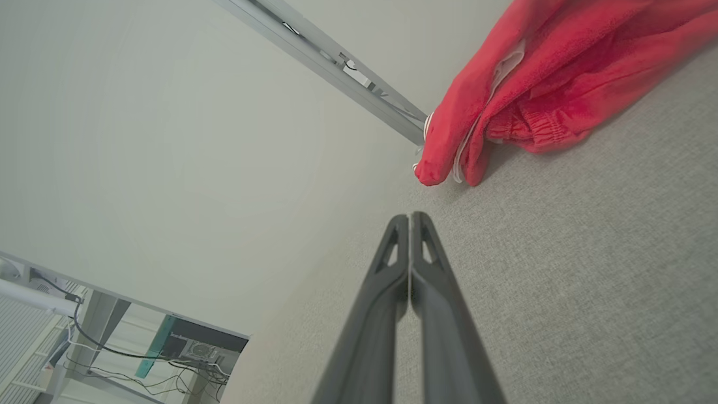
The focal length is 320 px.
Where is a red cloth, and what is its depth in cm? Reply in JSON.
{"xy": [614, 11], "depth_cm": 17.5}
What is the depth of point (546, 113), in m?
0.21
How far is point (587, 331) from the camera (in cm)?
14.8
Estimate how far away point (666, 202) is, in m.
0.15
